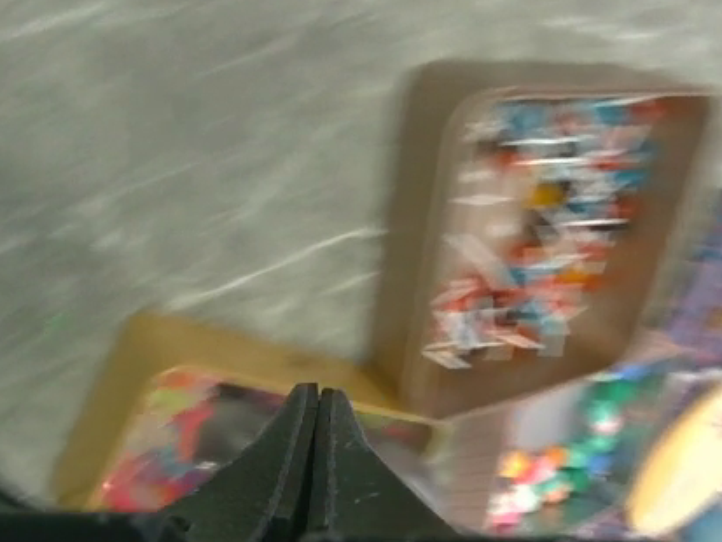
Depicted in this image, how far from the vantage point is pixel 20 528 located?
0.033 m

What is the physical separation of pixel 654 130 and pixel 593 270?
9.8cm

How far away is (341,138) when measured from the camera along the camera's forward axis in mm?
338

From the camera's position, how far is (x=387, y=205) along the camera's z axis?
359 millimetres

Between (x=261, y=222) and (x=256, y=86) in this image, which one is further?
(x=261, y=222)

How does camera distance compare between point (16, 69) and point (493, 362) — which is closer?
point (16, 69)

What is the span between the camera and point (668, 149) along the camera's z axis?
1.373ft

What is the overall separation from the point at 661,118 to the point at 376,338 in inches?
8.53

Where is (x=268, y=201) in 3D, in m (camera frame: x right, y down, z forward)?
(-0.045, -0.033, 0.332)

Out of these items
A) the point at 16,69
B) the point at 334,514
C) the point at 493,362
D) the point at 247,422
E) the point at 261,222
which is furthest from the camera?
the point at 493,362

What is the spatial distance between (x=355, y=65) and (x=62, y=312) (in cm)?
17.5

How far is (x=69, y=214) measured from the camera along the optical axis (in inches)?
11.27

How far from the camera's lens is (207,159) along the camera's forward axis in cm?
30.8

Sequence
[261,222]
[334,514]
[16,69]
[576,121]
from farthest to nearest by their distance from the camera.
[576,121] → [261,222] → [16,69] → [334,514]

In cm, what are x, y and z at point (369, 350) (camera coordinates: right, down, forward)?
(0.5, 4.6, 39.4)

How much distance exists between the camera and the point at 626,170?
43.8 cm

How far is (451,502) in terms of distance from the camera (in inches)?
19.39

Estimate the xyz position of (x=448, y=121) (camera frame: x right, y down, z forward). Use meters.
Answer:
(0.038, -0.065, 0.307)

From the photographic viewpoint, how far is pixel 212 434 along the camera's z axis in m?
0.359

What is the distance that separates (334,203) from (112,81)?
0.403ft

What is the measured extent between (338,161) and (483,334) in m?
0.158

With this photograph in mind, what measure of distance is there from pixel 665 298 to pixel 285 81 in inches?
15.17

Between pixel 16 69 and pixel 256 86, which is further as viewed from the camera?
pixel 256 86
